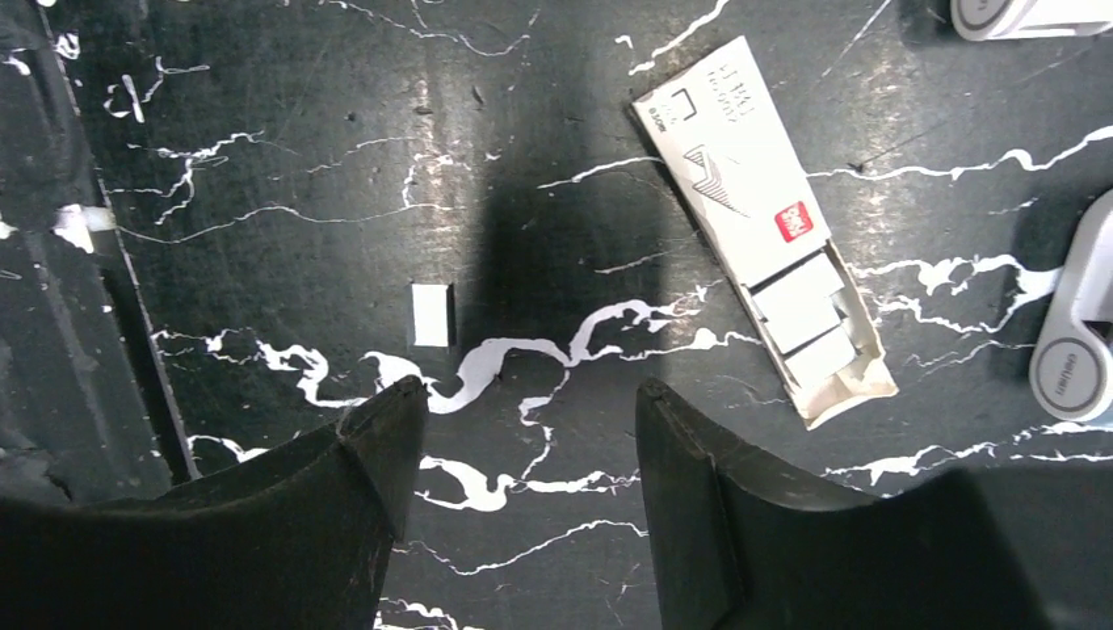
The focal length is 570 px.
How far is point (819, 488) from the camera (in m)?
0.072
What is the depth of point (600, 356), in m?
0.178
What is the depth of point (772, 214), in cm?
14.2
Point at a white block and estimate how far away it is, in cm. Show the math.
Position in the image: (828, 353)
Edges: (793, 376), (849, 341)
Apparent size = √((849 - 793)² + (376 - 341)²) = 66 px
Physical size ≈ 1.8 cm
Distance from the camera = focal length × physical size / apparent size = 570 × 1.8 / 66 = 15.5 cm
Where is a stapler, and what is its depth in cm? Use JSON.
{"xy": [1072, 360], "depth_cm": 15.8}
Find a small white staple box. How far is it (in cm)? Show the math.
Position in the image: (709, 117)
Edges: (720, 259), (821, 214)
Apparent size = √((821 - 720)² + (259 - 214)²) = 111 px
Physical size ≈ 2.7 cm
Distance from the camera = focal length × physical size / apparent size = 570 × 2.7 / 111 = 13.9 cm
